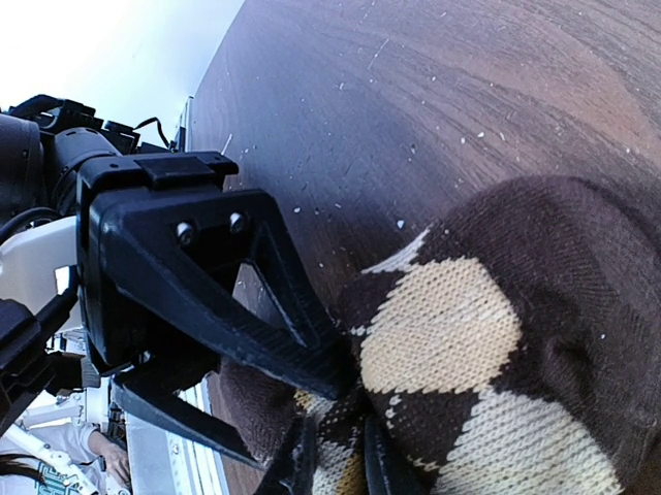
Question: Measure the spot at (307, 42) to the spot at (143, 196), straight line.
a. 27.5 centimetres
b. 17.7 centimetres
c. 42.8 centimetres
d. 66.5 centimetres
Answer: b

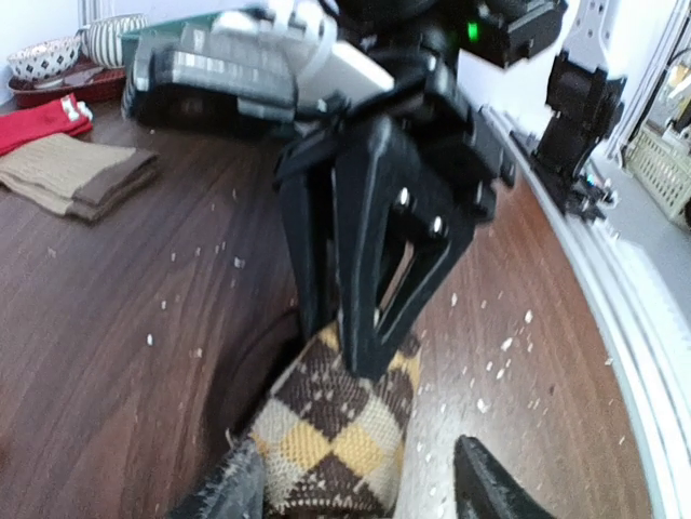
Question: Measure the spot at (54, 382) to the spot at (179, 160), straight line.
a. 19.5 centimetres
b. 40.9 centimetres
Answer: a

